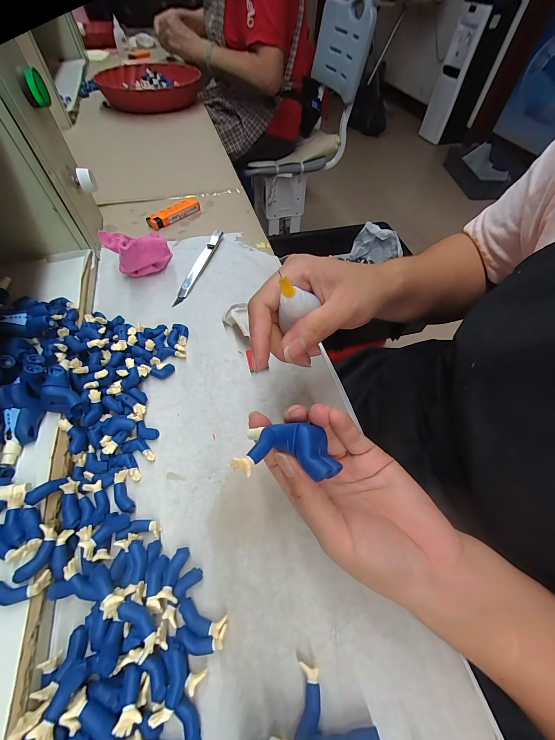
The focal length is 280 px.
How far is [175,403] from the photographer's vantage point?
251 mm

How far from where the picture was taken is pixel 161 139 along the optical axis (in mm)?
661

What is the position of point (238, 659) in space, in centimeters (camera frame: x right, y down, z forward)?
(-2.2, 16.6, 16.2)

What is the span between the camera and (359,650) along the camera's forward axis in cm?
16.5

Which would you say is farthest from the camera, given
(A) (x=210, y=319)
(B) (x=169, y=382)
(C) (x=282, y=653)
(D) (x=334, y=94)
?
(D) (x=334, y=94)

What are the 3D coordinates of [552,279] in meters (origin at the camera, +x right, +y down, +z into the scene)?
(0.170, -0.056, 0.175)

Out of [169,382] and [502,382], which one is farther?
[169,382]

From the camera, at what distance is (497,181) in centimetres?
200.3

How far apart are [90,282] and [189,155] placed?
570 mm

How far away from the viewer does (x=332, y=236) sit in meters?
0.690

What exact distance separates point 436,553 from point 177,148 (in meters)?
0.894

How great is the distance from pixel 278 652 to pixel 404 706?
7.1 centimetres

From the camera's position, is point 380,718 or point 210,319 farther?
point 210,319

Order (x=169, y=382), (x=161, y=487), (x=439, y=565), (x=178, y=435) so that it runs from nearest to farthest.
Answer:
(x=439, y=565), (x=161, y=487), (x=178, y=435), (x=169, y=382)

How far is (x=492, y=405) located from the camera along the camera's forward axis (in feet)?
0.590

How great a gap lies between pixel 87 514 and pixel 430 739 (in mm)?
233

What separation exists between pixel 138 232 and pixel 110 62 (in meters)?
0.989

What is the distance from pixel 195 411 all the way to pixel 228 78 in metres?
1.051

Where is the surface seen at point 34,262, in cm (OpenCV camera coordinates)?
(-27.8, -12.4, 32.4)

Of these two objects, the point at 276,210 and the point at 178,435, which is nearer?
the point at 178,435

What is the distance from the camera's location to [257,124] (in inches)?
36.18

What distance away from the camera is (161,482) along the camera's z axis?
21.5 cm

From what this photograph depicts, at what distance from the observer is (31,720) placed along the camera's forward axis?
13.5cm
